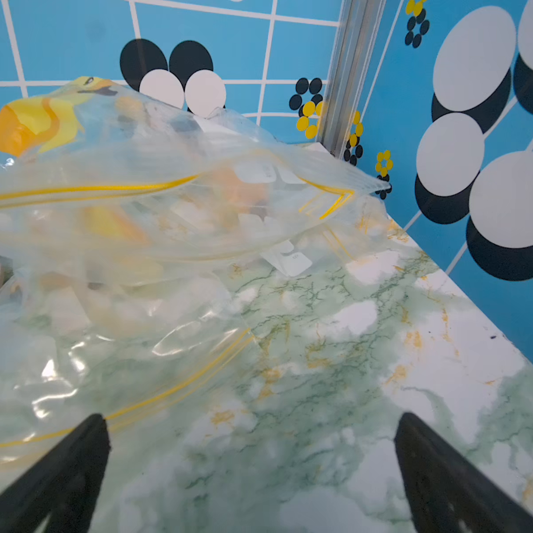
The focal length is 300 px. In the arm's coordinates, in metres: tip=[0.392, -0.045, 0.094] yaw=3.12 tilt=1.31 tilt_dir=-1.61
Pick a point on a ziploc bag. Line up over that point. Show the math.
Ziploc bag: pixel (139, 359)
Where the gripper would land: (233, 498)
Gap right in the picture ~ -0.062 m
Gap up in the picture ~ 0.067 m
Picture right, in the arm's axes = (cos(yaw), sin(yaw)) = (cos(3.12), sin(3.12)) = (-1.000, 0.022)
Picture up, in the arm's axes = (-sin(yaw), cos(yaw)) = (-0.022, -1.000)
Move = gap right * picture right + gap up * picture up = -0.062 * (-1.000, 0.022) + 0.067 * (-0.022, -1.000) = (0.061, -0.068) m
Target = tip + move = (0.392, -0.045) + (0.061, -0.068) = (0.453, -0.113) m
Distance to move = sqrt(0.061**2 + (-0.068)**2) = 0.091 m
Lined up before the move (within 0.02 m)? 0.091 >= 0.02, so no
